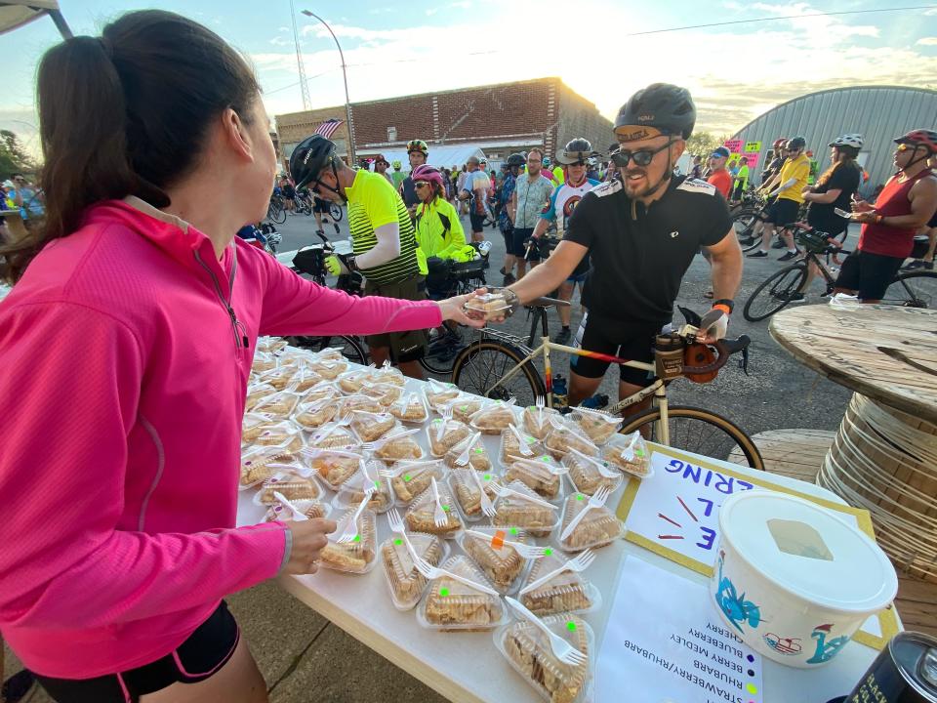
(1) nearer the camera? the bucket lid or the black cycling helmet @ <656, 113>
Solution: For the bucket lid versus the black cycling helmet @ <656, 113>, closer to the camera is the bucket lid.
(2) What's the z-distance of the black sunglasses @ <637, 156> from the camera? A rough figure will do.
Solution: The camera depth at the black sunglasses @ <637, 156> is 52 inches.
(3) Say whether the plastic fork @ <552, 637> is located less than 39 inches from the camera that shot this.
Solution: yep
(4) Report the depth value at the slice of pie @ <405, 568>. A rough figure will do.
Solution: Seen from the camera, the slice of pie @ <405, 568> lies at a depth of 29 inches.
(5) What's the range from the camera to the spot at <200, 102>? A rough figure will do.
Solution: Relative to the camera, the spot at <200, 102> sits at a depth of 22 inches.
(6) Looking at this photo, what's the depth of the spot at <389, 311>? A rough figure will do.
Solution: By my estimate, the spot at <389, 311> is 44 inches from the camera.
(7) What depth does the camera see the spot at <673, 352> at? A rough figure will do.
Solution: The spot at <673, 352> lies at roughly 49 inches from the camera.
